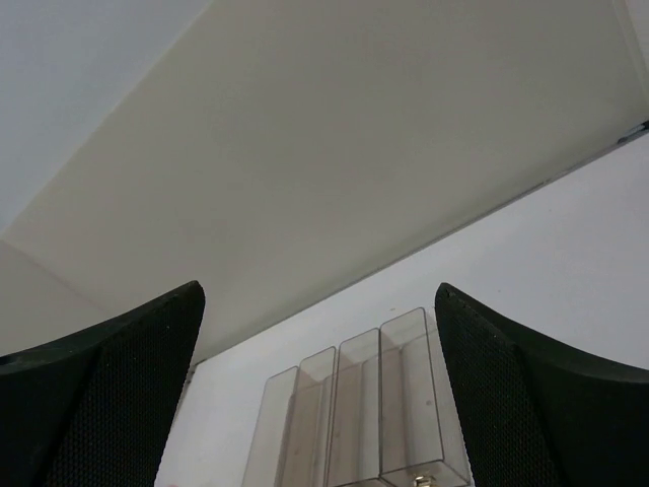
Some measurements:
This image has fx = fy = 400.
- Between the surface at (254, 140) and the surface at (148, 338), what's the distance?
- 24 in
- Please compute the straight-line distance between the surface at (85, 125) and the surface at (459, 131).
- 26 in
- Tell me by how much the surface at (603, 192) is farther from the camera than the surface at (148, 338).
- 19 in
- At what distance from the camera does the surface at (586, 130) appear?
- 26 in
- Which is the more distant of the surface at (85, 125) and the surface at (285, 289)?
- the surface at (285, 289)
